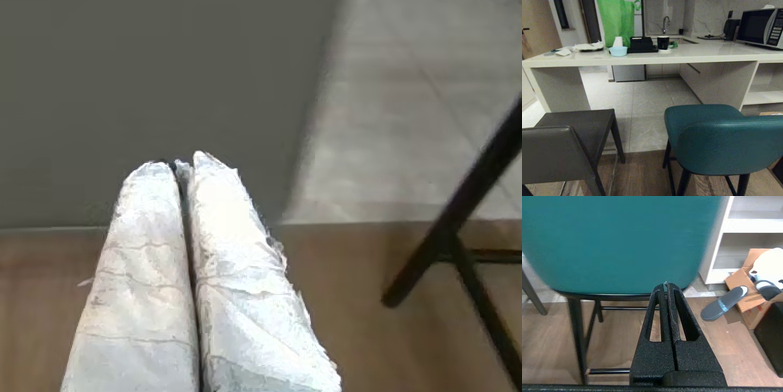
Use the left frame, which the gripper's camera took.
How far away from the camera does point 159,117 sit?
326 mm

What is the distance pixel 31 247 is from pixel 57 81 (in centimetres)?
80.9

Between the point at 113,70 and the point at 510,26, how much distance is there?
5.733 feet

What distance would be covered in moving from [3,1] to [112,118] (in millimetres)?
77

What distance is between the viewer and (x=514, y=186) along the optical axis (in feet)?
4.462

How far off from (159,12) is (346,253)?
0.911 m

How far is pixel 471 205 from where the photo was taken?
36.27 inches

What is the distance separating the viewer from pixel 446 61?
168.5cm

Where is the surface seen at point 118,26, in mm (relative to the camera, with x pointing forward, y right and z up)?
(286, -62, 74)

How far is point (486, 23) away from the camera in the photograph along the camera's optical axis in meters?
1.862

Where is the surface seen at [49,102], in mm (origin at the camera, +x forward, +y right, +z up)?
(305, -101, 45)

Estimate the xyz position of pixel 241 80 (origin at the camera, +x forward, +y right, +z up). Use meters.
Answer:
(0.323, -0.011, 0.054)

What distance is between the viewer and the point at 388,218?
1.246 meters

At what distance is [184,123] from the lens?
33.2 cm

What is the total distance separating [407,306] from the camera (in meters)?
1.101

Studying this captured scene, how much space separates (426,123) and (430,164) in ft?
0.442

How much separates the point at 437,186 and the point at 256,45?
106.9cm

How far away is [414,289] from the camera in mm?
1130
